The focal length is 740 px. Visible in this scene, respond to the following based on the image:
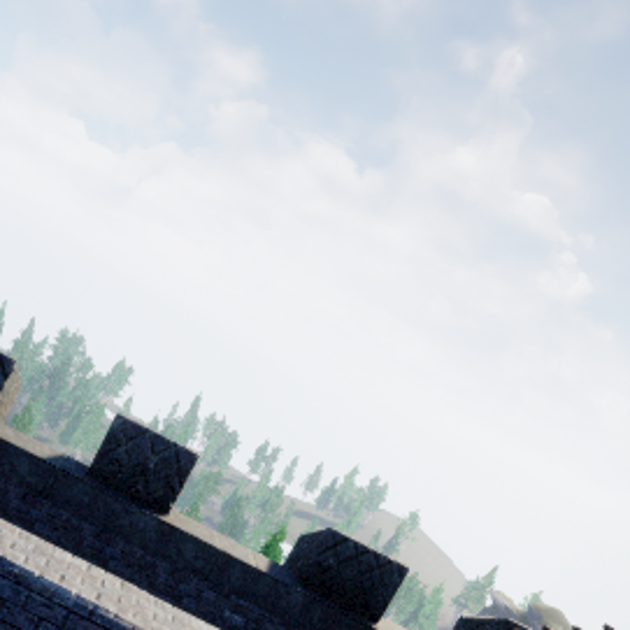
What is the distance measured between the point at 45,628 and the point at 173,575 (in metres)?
4.24

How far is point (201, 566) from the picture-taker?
33.6ft

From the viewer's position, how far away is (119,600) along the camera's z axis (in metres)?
6.56

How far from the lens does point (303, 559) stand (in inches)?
441

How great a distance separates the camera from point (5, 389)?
10257 mm

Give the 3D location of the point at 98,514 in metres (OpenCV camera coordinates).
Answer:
(-3.09, 2.88, 10.00)

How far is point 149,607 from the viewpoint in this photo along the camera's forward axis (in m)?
6.81

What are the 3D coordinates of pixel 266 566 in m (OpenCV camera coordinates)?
(-0.74, 3.79, 10.80)

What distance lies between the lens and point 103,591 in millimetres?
6560

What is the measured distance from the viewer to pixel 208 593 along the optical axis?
10.3 metres

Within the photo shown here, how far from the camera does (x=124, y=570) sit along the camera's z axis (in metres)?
10.0

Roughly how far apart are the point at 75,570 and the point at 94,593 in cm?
41

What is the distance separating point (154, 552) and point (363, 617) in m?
3.31

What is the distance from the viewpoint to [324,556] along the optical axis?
35.7 feet

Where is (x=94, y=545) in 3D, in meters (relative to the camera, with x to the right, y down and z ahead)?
(-3.16, 3.33, 9.97)
